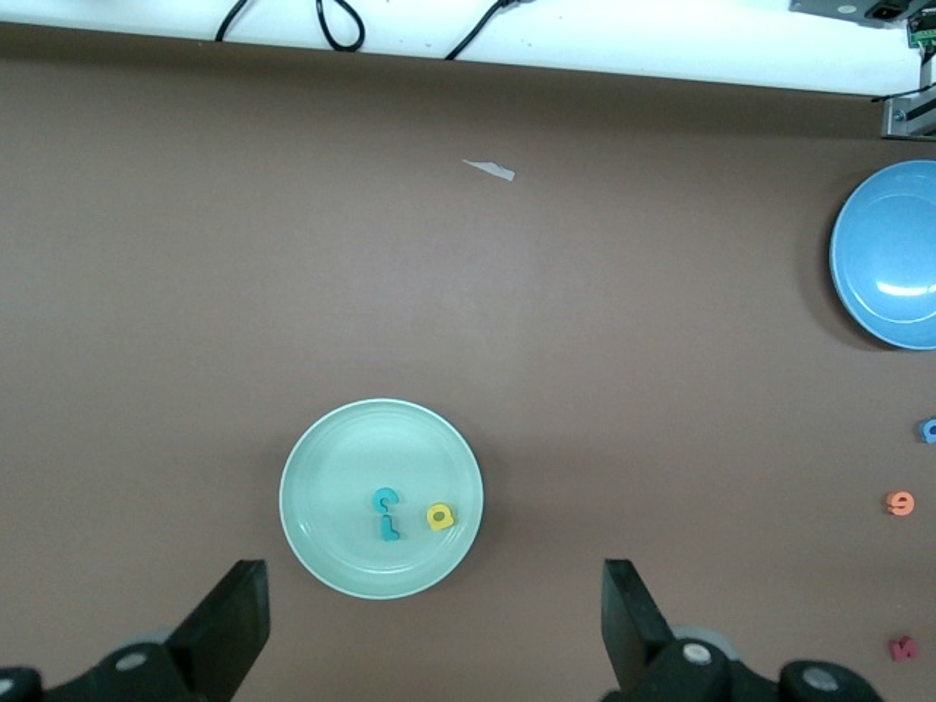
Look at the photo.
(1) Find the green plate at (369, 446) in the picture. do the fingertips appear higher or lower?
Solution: lower
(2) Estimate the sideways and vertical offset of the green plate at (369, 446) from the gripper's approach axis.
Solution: left 0.095 m, down 0.064 m
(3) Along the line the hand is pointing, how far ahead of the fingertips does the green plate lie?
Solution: ~0.405 m
